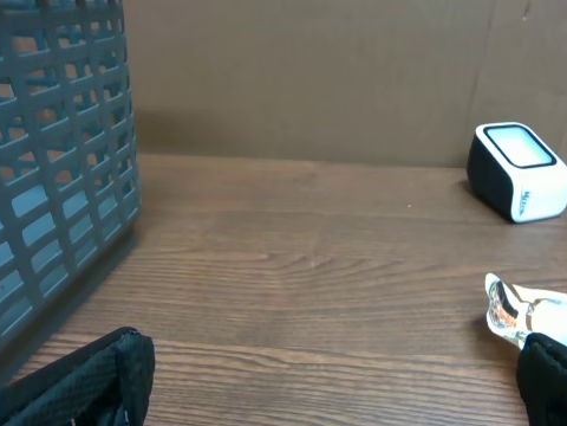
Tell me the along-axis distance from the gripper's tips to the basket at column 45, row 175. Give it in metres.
0.171

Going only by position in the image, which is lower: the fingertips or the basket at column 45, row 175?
the fingertips

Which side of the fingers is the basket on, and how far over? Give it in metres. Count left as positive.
0.193

